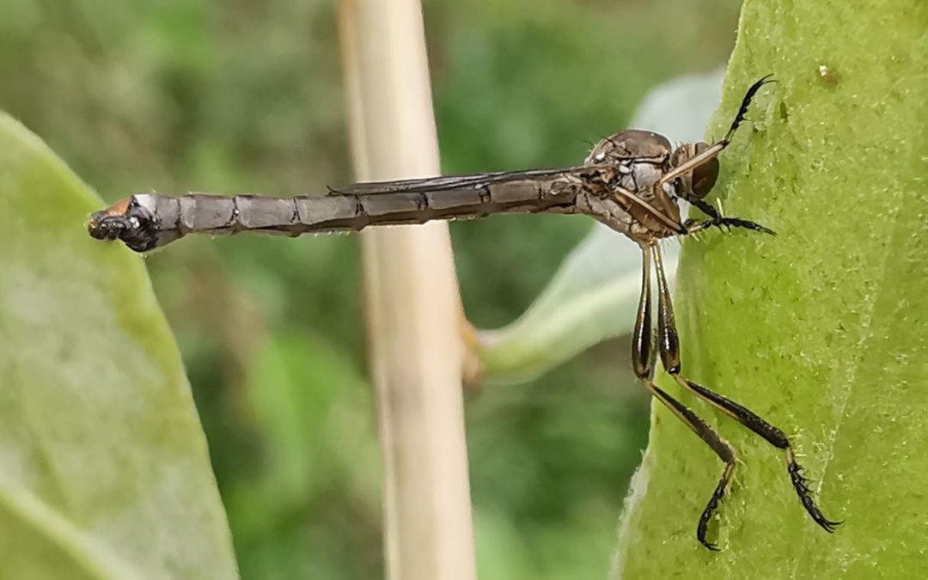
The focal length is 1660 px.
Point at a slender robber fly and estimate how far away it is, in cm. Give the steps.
Location: (594, 187)
Opposite edges: (93, 216), (772, 232)
Apparent size = √((772 − 93)² + (232 − 216)²) = 679 px
Real size ≈ 1.6 cm
Depth = focal length × real size ÷ apparent size = 1660 × 1.6 ÷ 679 = 3.9 cm
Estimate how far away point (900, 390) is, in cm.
2.7
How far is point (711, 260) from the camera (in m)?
0.03
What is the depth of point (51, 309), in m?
0.03
